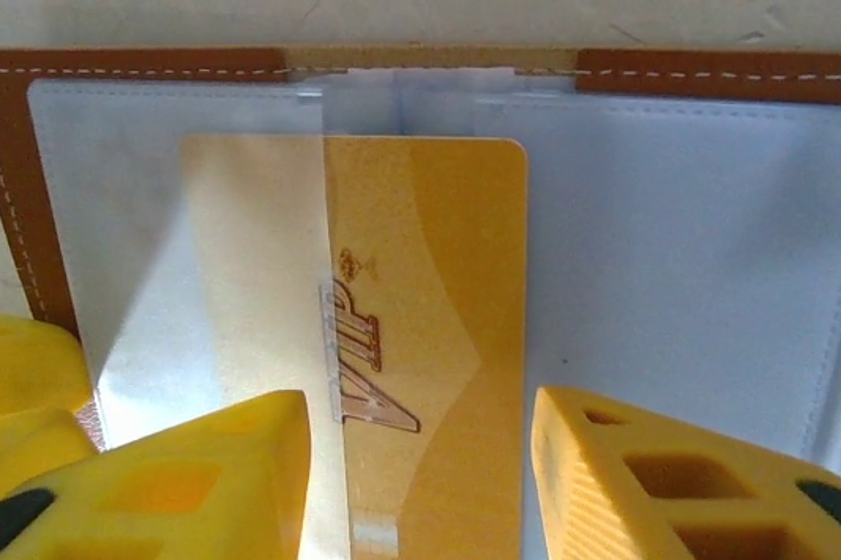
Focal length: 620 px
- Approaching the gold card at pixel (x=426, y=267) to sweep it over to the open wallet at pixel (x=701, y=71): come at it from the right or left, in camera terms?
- Left
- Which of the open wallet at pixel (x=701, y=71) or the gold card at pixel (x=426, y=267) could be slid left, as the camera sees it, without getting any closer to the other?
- The gold card
